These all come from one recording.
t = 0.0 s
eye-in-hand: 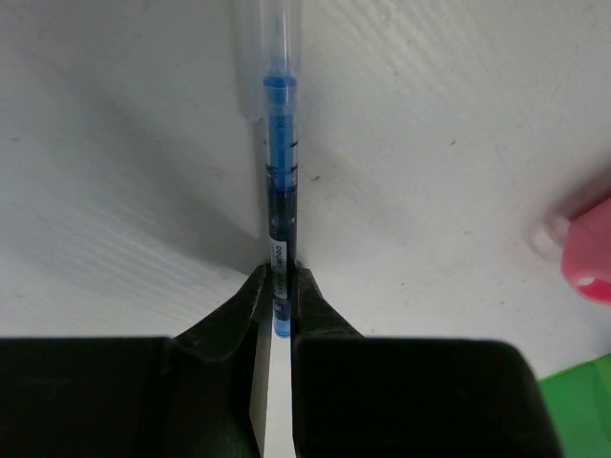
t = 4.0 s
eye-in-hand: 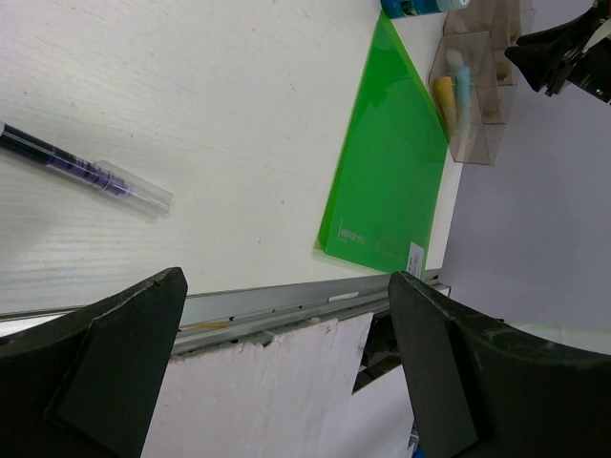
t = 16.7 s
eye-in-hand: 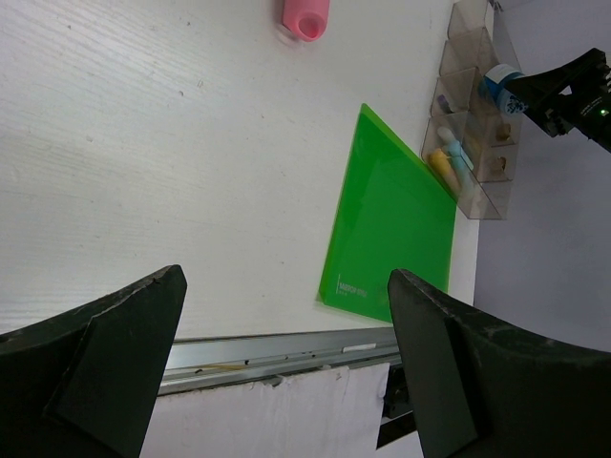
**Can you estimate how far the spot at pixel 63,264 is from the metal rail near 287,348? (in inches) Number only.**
9.0

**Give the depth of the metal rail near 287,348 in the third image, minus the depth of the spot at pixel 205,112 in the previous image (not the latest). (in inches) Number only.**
6.5

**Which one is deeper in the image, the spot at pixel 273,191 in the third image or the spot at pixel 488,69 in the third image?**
spot at pixel 488,69 in the third image

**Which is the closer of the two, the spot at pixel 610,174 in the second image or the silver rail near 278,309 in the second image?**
silver rail near 278,309 in the second image

